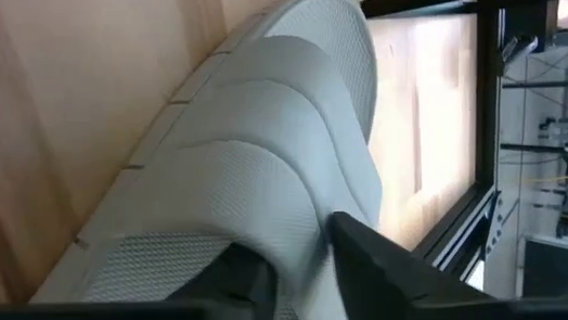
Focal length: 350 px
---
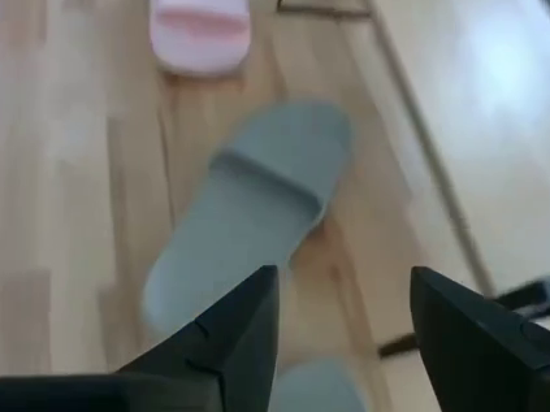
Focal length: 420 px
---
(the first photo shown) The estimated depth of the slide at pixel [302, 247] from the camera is 94 mm.
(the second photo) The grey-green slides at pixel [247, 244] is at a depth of 334 mm.
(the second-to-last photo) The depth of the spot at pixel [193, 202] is 88 mm.
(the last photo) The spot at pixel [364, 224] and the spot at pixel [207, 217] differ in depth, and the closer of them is the spot at pixel [207, 217].
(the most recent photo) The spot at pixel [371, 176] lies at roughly 429 mm from the camera.
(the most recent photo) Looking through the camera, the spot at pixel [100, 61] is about 412 mm away.
